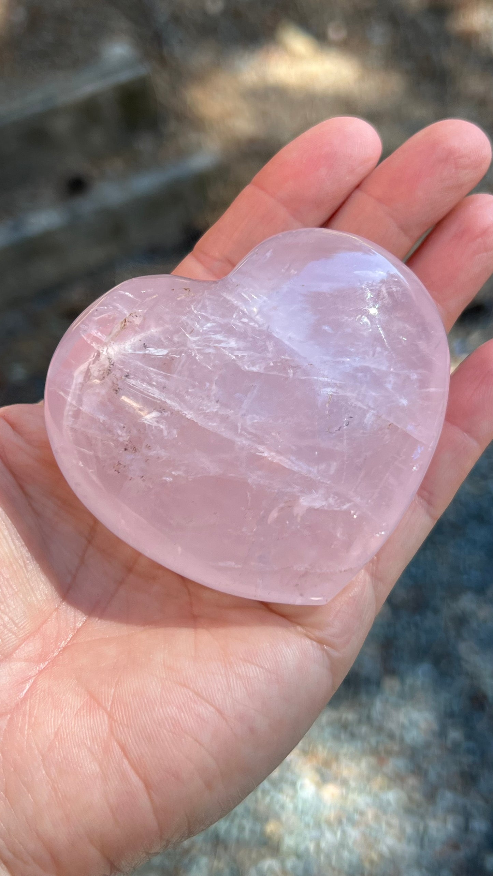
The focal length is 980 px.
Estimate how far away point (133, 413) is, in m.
0.205
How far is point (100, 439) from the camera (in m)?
0.205
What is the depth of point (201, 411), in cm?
20.4
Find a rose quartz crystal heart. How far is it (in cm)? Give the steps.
Location: (255, 414)
Endpoints: (62, 470), (448, 358)
Apparent size = √((448 - 62)² + (470 - 358)²) = 402 px
Actual size ≈ 8.4 cm
Depth = focal length × actual size / apparent size = 980 × 8.4 / 402 = 20.5 cm
